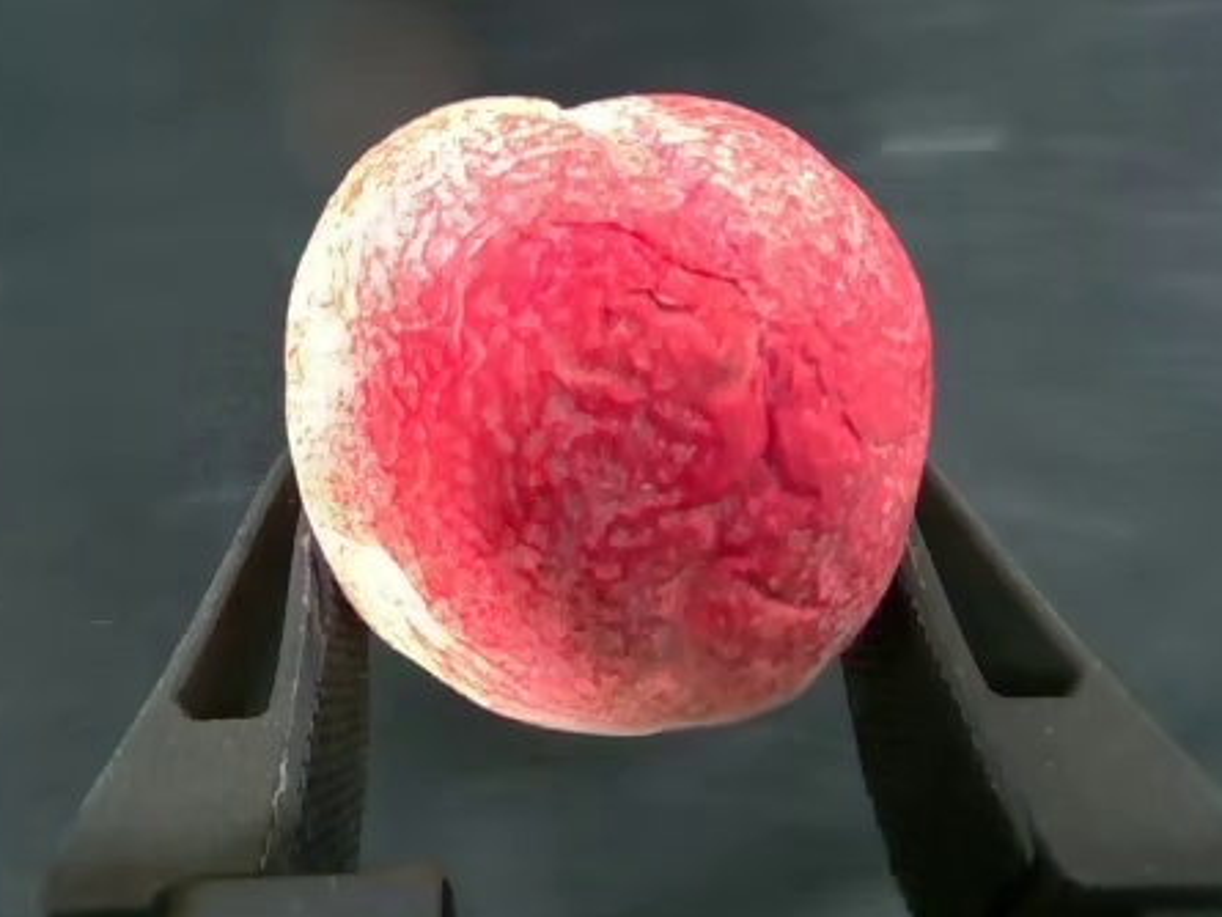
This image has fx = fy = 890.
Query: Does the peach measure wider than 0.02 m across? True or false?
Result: True.
